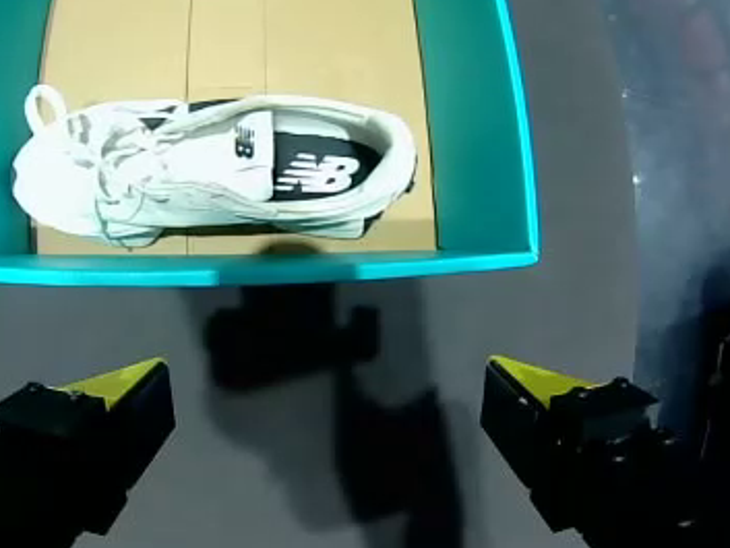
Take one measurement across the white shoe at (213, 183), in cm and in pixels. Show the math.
True size ≈ 7.3 cm
Edges: (212, 228), (217, 102)
Size in the image = √((217 − 212)² + (228 − 102)²) = 126 px
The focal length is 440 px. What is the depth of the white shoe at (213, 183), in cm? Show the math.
Distance from the camera = focal length × true size / size in the image = 440 × 7.3 / 126 = 25.5 cm
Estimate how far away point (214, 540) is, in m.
0.32
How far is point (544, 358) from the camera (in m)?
0.39
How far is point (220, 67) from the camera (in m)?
0.35
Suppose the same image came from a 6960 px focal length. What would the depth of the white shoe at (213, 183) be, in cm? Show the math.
Distance from the camera = focal length × true size / size in the image = 6960 × 7.3 / 126 = 403.2 cm
